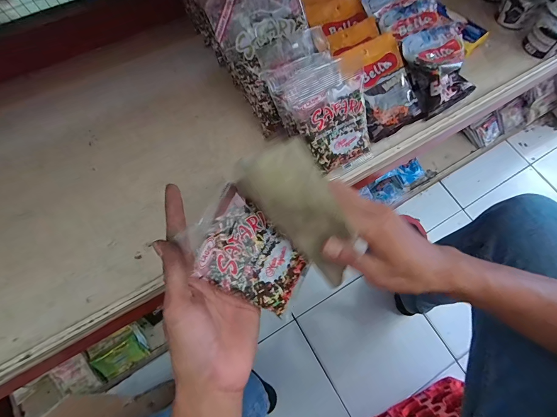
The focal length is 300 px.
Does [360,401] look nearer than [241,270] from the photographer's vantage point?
No

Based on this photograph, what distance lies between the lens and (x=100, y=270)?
1.148ft

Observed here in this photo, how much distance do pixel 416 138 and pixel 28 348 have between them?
498mm

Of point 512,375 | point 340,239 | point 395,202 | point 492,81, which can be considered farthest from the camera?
point 395,202

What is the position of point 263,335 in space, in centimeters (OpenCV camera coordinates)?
(-5.4, 47.7, 115.5)

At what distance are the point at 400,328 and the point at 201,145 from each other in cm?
74.7

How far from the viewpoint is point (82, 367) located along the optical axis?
68.0cm

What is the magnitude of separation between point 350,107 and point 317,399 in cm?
106.5

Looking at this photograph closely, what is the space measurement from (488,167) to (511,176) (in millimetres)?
73

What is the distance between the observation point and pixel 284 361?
1113 millimetres

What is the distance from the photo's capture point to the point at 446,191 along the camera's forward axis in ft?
2.944

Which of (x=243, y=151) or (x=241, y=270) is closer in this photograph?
(x=241, y=270)

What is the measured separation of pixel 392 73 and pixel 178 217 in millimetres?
320

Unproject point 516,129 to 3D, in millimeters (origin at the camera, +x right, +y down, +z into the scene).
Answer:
(784, -260, 915)

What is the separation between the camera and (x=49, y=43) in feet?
1.627

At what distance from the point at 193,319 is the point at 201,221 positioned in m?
0.084

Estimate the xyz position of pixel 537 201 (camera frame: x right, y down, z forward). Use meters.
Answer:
(0.329, -0.009, 0.356)

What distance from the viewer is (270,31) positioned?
0.351m

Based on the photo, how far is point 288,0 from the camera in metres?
0.355

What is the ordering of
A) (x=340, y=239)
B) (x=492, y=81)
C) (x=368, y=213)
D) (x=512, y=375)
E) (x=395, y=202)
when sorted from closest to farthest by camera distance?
1. (x=340, y=239)
2. (x=368, y=213)
3. (x=512, y=375)
4. (x=492, y=81)
5. (x=395, y=202)

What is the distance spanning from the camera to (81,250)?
0.360 meters

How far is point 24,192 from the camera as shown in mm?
389
